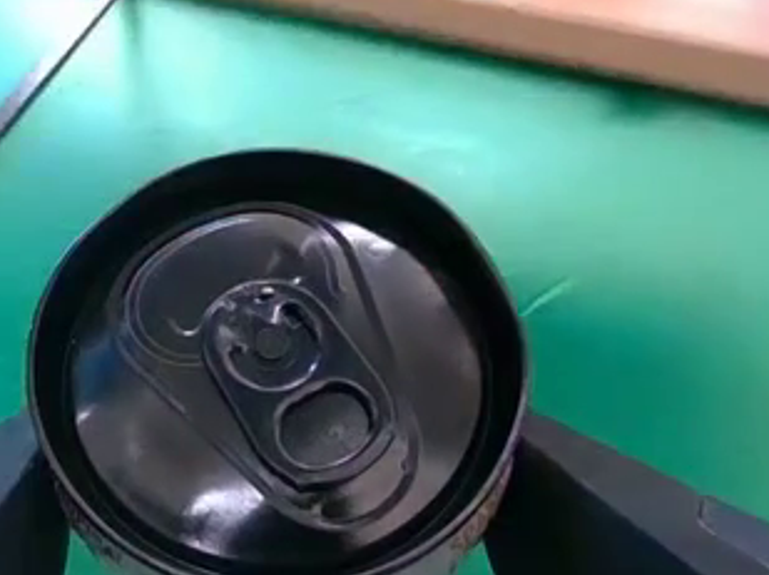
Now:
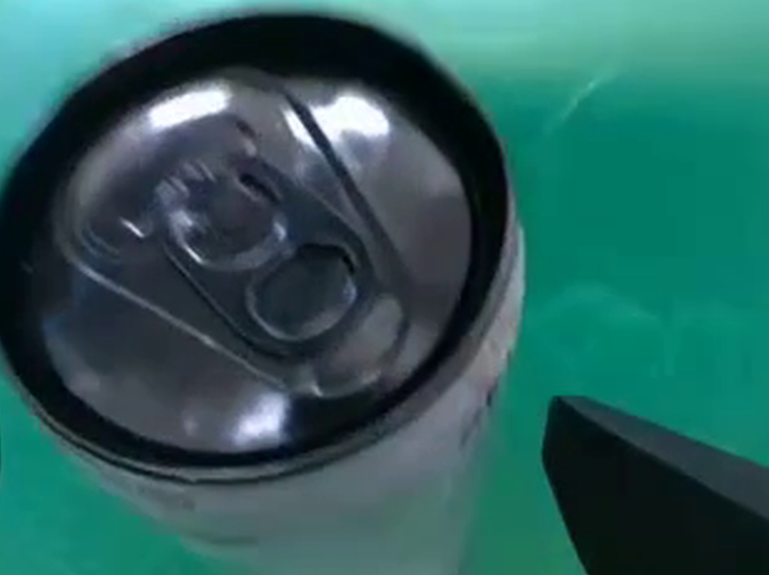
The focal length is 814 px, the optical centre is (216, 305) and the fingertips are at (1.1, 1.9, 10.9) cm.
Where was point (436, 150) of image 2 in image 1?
[460, 324]
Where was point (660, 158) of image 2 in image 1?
[597, 369]
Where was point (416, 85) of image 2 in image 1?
[452, 262]
